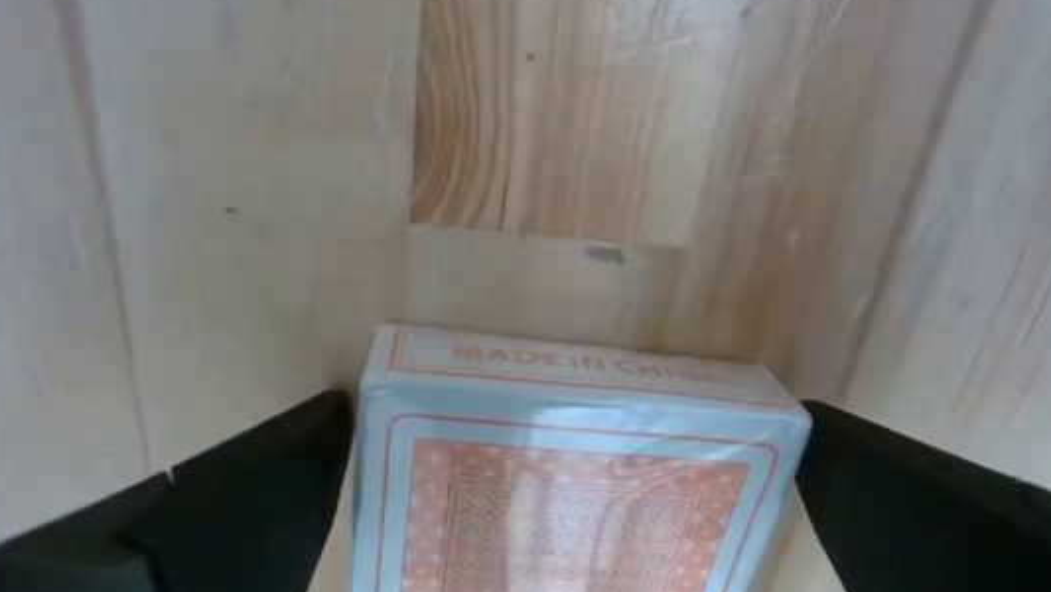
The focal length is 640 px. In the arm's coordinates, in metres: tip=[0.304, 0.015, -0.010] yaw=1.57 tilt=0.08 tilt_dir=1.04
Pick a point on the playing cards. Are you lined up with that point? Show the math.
Playing cards: pixel (568, 498)
Where the gripper would land: (572, 422)
Offset right in the picture ≈ -0.001 m
Offset up in the picture ≈ -0.013 m
Picture right, in the arm's axes = (cos(yaw), sin(yaw)) = (cos(1.57), sin(1.57)) = (0.001, 1.000)
Picture up, in the arm's axes = (-sin(yaw), cos(yaw)) = (-1.000, 0.001)
Move = offset right × picture right + offset up × picture up = -0.001 × (0.001, 1.000) + (-0.013) × (-1.000, 0.001) = (0.013, -0.001) m
Target = tip + move = (0.304, 0.015) + (0.013, -0.001) = (0.317, 0.014) m
Distance to move = √(0.013² + (-0.001)²) = 0.013 m
Lined up (within 0.02 m)? 0.013 < 0.02, so yes
